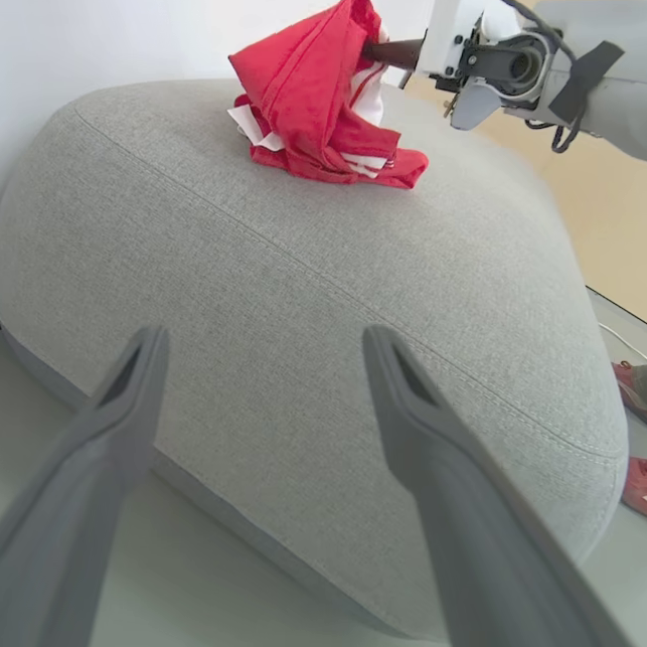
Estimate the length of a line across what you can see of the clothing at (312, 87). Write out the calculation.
Actual span ≈ 13.0 cm
Endpoints: (292, 25), (345, 183)
Apparent span = √((345 - 292)² + (183 - 25)²) = 167 px
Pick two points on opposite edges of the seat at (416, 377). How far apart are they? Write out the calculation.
Actual span ≈ 51.2 cm
Endpoints: (63, 107), (608, 524)
Apparent span = √((608 - 63)² + (524 - 107)²) = 686 px
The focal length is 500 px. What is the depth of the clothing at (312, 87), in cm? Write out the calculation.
Depth = focal length · actual span / apparent span = 500 · 13.0 / 167 = 38.9 cm
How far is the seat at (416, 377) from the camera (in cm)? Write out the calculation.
Depth = focal length · actual span / apparent span = 500 · 51.2 / 686 = 37.3 cm
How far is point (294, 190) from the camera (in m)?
0.39
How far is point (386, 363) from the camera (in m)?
0.10
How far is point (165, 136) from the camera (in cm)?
39.4
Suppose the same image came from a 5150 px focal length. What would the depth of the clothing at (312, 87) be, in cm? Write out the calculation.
Depth = focal length · actual span / apparent span = 5150 · 13.0 / 167 = 400.9 cm
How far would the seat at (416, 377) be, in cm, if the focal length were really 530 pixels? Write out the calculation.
Depth = focal length · actual span / apparent span = 530 · 51.2 / 686 = 39.6 cm
